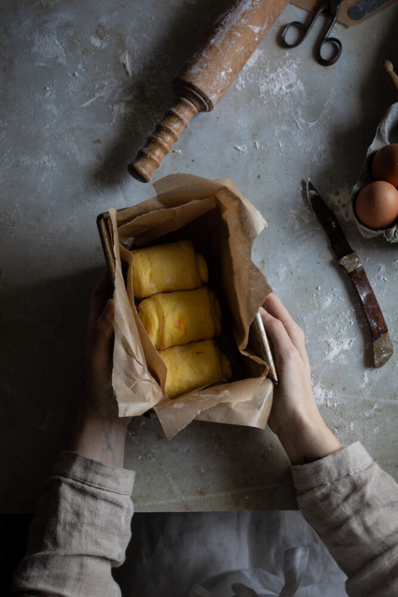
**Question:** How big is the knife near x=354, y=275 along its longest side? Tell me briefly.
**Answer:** Roughly 9.4in.

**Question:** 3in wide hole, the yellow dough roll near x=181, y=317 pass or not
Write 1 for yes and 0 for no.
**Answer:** 1

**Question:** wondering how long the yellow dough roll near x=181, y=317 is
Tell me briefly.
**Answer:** Approximately 3.2in.

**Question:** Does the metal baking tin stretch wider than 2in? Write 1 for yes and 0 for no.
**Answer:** 1

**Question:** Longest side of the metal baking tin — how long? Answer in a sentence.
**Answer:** I make the metal baking tin about 9.2in.

